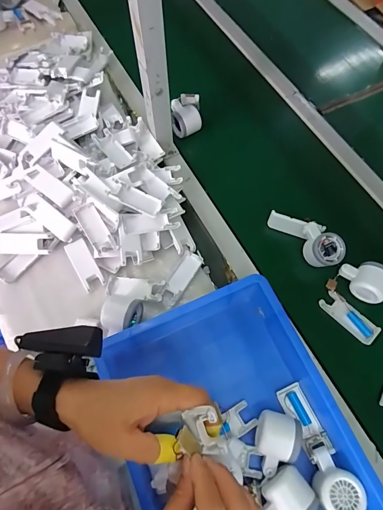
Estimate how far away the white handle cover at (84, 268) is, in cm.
62.2
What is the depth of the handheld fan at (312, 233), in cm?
64.3
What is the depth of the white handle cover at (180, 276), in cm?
61.6
